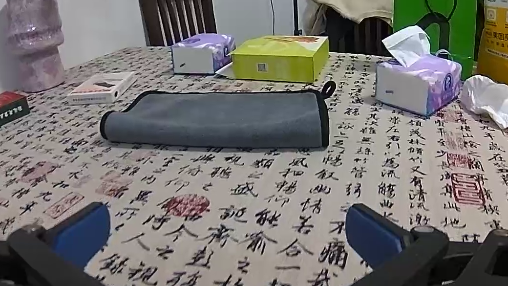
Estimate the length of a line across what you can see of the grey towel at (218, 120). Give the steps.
True span ~ 29.3 cm
Edges: (100, 127), (327, 114)
Span in the image = sqrt((327 - 100)**2 + (127 - 114)**2) = 227 px
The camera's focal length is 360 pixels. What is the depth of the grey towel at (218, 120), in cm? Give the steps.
Distance = focal length * true span / span in the image = 360 * 29.3 / 227 = 46.5 cm
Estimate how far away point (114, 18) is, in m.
1.101
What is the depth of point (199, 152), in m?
0.440
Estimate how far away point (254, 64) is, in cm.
68.4
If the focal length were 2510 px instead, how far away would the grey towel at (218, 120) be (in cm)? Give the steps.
Distance = focal length * true span / span in the image = 2510 * 29.3 / 227 = 324.0 cm
